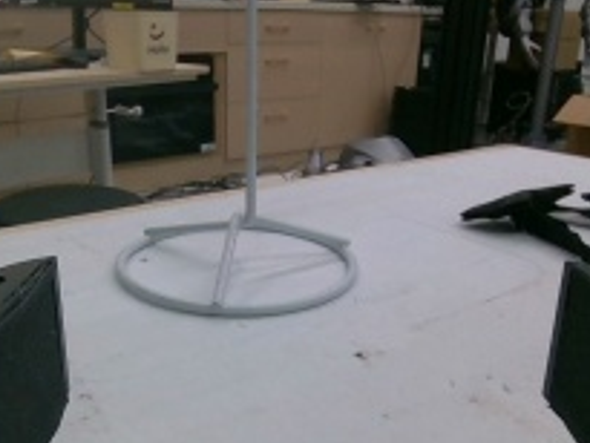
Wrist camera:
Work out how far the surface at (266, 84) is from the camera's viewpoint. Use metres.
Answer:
The camera sees the surface at (266, 84) at a depth of 3.081 m.
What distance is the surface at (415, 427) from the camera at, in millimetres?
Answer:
The depth of the surface at (415, 427) is 221 mm.
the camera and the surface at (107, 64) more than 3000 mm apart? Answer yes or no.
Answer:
No
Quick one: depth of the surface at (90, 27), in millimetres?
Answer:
From the lens, the surface at (90, 27) is about 1964 mm away.
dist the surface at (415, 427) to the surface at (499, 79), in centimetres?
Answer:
Straight-line distance, the surface at (415, 427) to the surface at (499, 79): 378.4 cm.
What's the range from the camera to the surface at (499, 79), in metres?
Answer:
Looking through the camera, the surface at (499, 79) is about 3.730 m away.
